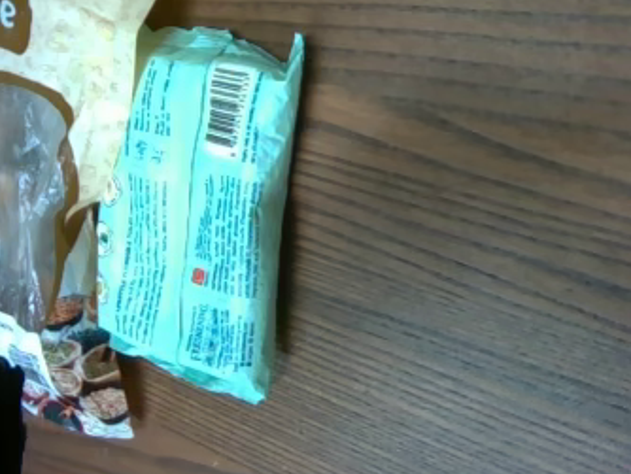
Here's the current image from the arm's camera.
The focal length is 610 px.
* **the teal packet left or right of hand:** Left.
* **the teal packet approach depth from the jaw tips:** 0.11 m.
